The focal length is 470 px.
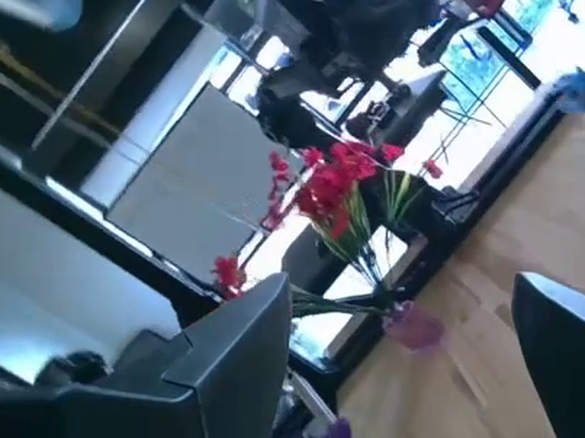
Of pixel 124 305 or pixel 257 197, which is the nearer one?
pixel 257 197

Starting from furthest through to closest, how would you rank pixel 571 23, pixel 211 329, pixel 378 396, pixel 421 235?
pixel 571 23 > pixel 421 235 > pixel 378 396 > pixel 211 329

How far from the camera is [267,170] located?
344.0 cm

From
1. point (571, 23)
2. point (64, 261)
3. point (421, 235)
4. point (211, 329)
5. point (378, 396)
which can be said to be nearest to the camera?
point (211, 329)

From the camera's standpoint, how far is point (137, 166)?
12.003 ft

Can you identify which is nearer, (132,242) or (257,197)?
(132,242)

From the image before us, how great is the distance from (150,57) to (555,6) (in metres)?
3.078

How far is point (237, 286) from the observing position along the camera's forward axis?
693 millimetres

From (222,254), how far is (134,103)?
1.327 meters

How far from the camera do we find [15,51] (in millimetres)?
3620

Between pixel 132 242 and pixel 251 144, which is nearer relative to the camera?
pixel 132 242

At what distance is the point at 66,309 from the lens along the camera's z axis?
3.873 m

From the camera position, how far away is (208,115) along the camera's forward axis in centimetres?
339.8

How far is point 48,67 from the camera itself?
3639 mm

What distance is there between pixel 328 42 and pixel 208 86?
307.6cm

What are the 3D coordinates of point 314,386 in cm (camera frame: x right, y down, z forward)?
(4.2, 30.7, 87.3)

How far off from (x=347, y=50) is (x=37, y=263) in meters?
3.887

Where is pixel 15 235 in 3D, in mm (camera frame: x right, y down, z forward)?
(-1986, 119, 3767)

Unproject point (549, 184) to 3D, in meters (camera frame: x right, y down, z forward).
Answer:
(0.402, -0.053, 0.687)

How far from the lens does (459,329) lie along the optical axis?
2.179 ft

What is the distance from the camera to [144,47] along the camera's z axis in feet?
11.909

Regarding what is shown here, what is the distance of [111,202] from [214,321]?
149.14 inches

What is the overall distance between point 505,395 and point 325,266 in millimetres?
770
